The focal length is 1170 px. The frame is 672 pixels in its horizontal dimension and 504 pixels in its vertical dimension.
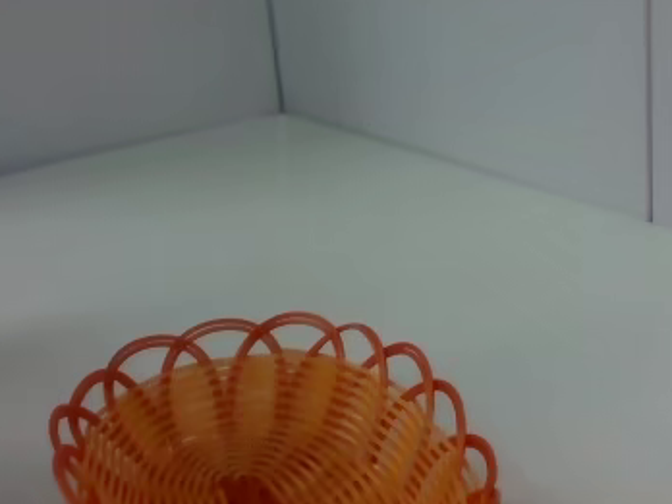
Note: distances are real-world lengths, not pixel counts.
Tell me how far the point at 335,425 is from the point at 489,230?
9.86 inches

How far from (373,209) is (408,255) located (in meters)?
0.09

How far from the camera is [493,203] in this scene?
682 mm

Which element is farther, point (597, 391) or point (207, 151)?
point (207, 151)

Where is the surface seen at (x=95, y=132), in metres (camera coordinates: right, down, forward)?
(-0.184, -0.092, 0.896)

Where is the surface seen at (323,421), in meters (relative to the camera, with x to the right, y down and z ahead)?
(-0.004, 0.060, 0.418)

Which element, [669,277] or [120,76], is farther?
[120,76]

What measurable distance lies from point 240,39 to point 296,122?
0.08 m

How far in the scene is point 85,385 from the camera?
16.13 inches

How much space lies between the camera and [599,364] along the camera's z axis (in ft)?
1.56

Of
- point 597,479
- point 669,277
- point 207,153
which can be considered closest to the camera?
point 597,479

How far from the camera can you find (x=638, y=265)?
1.878 feet

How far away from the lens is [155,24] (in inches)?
35.44

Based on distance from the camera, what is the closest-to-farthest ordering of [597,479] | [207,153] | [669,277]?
[597,479] → [669,277] → [207,153]

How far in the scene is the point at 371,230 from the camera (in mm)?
659

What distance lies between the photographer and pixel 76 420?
39.8 cm

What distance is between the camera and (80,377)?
515mm

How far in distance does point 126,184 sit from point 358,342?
0.33 meters

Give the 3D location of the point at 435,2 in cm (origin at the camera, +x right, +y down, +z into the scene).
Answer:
(6.3, -15.9, 73.8)

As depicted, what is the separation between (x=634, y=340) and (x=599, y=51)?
19.3cm

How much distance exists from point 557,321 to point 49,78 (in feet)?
1.61

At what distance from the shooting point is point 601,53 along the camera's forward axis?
61.9cm
